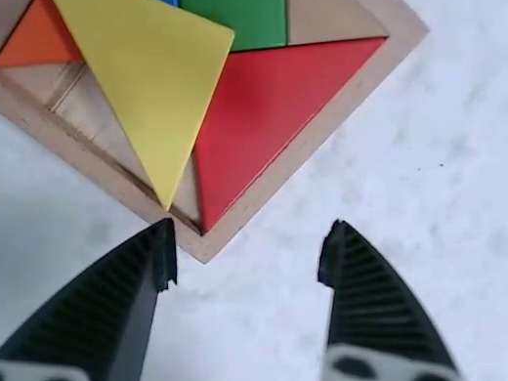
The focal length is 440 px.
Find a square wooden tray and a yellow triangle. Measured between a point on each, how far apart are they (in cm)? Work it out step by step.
Square wooden tray: pixel (55, 101), depth ≈ 16.8 cm
Yellow triangle: pixel (154, 57), depth ≈ 14.6 cm
Gap in the image plane ≈ 4.2 cm
Depth gap = 16.8 - 14.6 = 2.2 cm
Distance = √(gap in the image plane² + depth gap²) = √(4.2² + 2.2²) = 4.7 cm
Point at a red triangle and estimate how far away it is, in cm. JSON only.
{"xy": [272, 91], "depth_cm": 15.8}
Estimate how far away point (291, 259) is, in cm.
19.1
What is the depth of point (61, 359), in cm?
8.2
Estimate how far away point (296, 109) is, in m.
0.16
